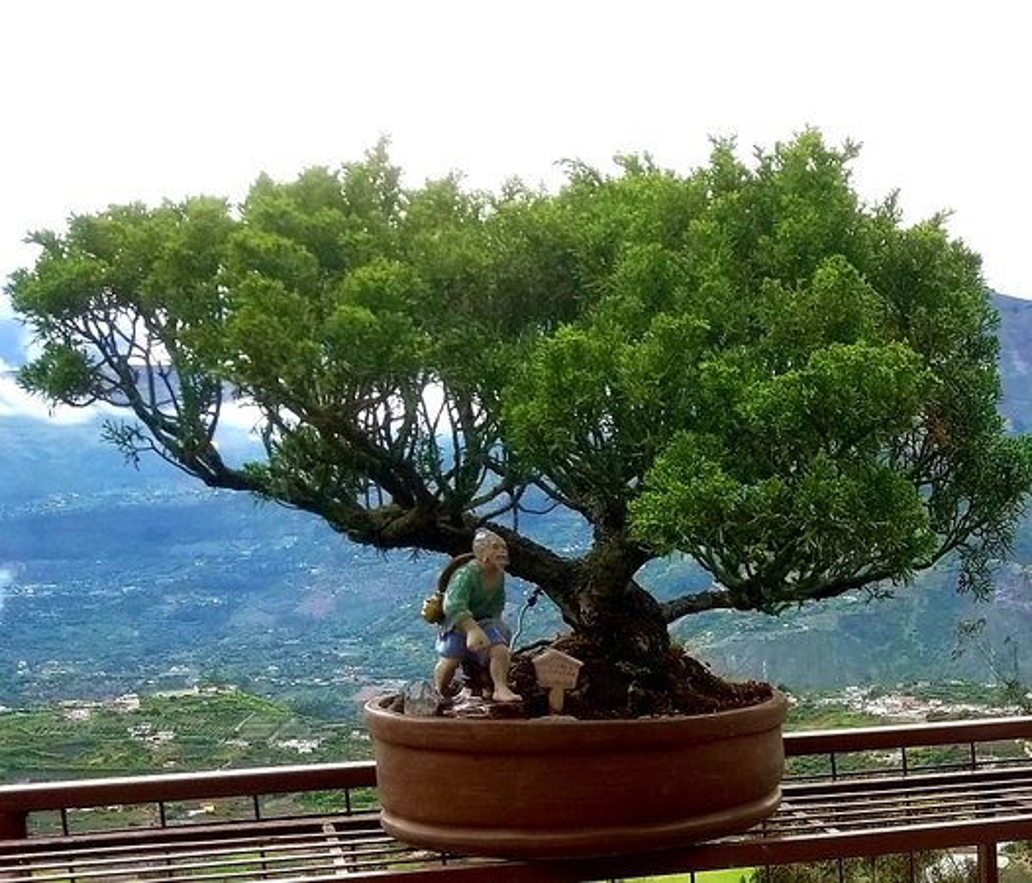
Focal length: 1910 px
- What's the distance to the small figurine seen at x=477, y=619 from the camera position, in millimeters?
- Estimated at 1653 mm.
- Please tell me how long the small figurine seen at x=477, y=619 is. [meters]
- It's 0.144 m long.
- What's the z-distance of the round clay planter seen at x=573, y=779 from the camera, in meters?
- Roughly 1.570 m from the viewpoint.
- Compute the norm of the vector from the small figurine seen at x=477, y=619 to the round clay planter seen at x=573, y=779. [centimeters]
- 17.0 cm
